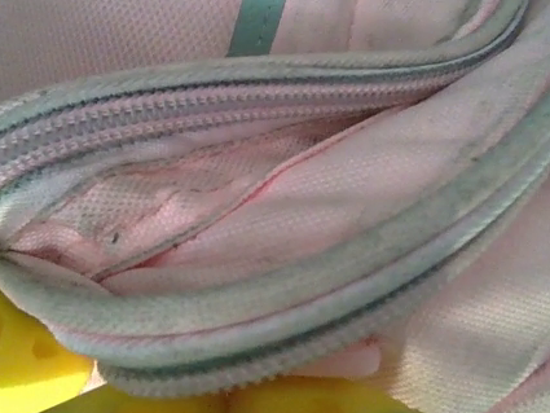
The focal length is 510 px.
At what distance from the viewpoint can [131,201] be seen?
0.261ft

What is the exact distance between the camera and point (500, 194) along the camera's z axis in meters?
0.075

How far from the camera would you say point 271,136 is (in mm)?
87

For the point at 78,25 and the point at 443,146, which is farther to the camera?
the point at 78,25

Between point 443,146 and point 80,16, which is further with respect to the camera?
point 80,16

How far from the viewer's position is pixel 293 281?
6.9 cm

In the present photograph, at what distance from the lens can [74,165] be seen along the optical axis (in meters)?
0.077

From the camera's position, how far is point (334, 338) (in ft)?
0.235

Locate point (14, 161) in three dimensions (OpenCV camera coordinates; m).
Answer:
(-0.041, -0.007, 0.075)

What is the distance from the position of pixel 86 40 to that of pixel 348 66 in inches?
2.53

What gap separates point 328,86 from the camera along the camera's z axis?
0.079 m

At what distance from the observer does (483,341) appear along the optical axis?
0.081 metres

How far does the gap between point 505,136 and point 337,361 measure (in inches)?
1.62

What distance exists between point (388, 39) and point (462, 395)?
64 mm

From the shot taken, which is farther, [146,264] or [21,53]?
[21,53]

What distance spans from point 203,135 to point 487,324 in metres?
0.053

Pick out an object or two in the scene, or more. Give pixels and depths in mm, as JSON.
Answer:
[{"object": "backpack", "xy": [390, 168], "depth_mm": 78}]

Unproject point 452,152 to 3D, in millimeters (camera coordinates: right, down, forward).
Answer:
(26, -8, 77)
